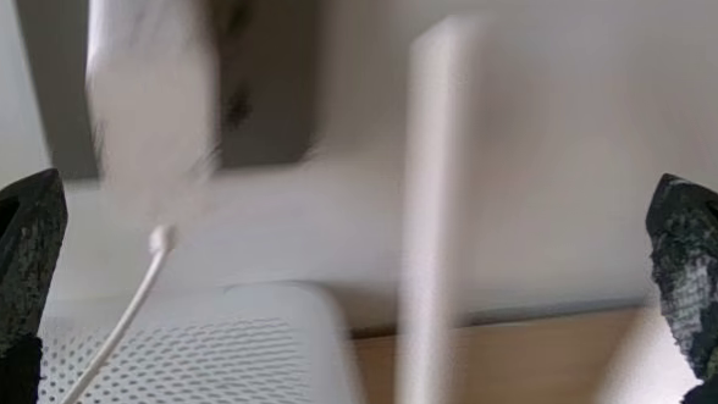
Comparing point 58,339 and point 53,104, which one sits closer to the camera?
point 53,104

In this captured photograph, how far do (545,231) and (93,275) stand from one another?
18.1 cm

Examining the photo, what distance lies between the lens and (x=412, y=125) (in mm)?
281

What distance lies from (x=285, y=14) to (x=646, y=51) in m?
0.138

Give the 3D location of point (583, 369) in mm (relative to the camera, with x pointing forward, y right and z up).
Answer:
(353, 97, -73)

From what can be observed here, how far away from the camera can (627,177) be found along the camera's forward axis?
1.062 ft

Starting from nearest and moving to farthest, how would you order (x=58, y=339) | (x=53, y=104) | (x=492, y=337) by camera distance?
(x=53, y=104) → (x=58, y=339) → (x=492, y=337)

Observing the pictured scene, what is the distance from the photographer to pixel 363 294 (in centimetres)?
33.8

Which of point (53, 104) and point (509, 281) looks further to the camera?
point (509, 281)

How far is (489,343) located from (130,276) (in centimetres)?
16.4

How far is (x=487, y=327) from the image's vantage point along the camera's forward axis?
0.368 metres

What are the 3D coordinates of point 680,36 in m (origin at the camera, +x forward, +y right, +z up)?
(0.288, 0.111, 0.057)

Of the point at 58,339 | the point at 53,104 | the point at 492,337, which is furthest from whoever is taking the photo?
the point at 492,337

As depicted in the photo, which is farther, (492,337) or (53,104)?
(492,337)

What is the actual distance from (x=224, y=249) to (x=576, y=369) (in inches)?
6.46

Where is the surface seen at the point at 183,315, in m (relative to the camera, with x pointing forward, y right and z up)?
(0.314, -0.071, -0.046)

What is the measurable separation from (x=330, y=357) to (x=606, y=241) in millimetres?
130

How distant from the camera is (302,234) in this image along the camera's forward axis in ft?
1.010

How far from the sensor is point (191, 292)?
0.318m

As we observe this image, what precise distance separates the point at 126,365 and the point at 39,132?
0.102 metres

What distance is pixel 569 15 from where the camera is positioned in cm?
27.1

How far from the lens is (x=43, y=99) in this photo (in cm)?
23.2

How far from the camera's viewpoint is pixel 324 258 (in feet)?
1.044
